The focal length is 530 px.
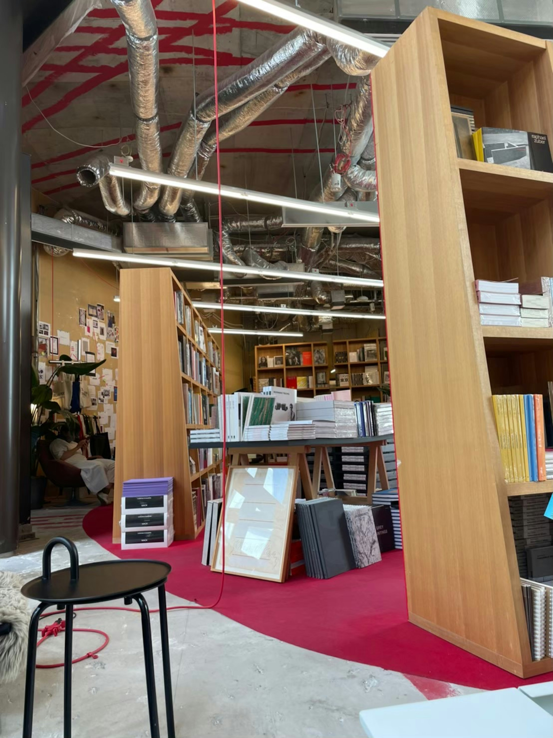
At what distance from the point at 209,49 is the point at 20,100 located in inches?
77.1

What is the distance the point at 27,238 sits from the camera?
16.2ft

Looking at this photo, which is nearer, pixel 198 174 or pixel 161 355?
pixel 161 355

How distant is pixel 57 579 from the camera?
1.28 metres

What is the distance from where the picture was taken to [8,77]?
4199 mm

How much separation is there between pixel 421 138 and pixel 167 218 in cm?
593

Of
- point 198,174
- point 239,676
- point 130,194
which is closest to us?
point 239,676

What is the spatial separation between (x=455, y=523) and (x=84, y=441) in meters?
6.48

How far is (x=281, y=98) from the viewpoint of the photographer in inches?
238

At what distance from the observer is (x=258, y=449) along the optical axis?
3.56 metres

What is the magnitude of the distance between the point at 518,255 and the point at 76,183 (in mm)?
6938

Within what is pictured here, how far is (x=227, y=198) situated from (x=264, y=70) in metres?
3.70

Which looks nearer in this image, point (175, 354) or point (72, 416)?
point (175, 354)

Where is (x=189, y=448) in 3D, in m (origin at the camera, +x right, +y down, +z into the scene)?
(-0.78, 0.71, 4.75)

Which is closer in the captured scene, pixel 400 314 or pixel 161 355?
pixel 400 314

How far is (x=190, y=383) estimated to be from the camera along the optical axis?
5.42 meters

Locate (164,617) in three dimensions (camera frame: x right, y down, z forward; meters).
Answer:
(-0.29, 0.64, 1.38)

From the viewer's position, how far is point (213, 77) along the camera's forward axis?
573 cm

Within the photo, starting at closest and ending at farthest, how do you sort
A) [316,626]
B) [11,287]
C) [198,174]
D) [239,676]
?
1. [239,676]
2. [316,626]
3. [11,287]
4. [198,174]

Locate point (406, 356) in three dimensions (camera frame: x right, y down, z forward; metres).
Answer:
(0.57, -0.05, 2.33)

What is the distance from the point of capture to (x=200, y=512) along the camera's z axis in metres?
5.04

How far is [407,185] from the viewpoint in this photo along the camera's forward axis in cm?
231

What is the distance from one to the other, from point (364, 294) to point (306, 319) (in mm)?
1551
